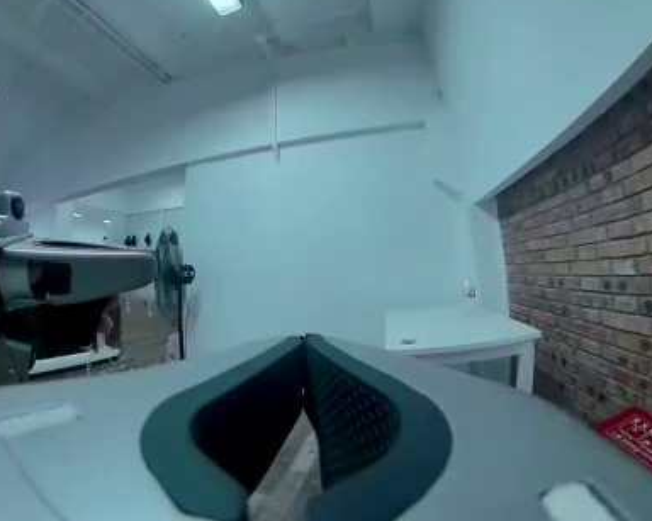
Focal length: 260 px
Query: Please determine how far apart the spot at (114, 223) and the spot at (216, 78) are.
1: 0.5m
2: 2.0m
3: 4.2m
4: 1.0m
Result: 3
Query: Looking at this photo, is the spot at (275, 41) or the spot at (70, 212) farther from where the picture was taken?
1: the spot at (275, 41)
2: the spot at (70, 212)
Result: 2
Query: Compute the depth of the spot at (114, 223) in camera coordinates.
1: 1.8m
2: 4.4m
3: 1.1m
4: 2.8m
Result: 2
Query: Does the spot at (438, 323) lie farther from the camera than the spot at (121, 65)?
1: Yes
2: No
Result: 2
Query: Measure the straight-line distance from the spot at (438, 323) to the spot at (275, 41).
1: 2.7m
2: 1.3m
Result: 1
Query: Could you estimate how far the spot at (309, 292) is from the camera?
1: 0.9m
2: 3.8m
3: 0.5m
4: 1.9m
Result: 4
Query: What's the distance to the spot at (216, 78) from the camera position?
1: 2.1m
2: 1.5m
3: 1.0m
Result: 1
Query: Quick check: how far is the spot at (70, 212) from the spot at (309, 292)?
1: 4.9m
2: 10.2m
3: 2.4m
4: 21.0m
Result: 1
